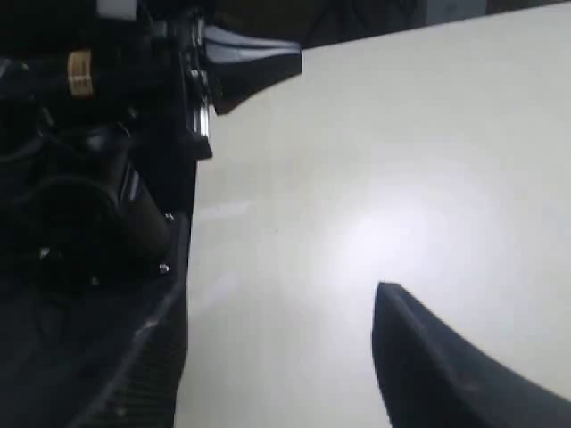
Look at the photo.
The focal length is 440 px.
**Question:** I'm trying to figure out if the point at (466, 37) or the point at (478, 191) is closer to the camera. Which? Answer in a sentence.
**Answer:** The point at (478, 191) is the nearer one.

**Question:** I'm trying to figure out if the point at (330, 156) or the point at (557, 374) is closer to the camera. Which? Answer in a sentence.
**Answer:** The point at (557, 374) is the nearer one.

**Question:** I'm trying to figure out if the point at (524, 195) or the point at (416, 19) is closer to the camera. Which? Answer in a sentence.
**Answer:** The point at (524, 195) is the nearer one.

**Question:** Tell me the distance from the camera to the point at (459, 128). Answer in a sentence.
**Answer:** The depth is 580 millimetres.

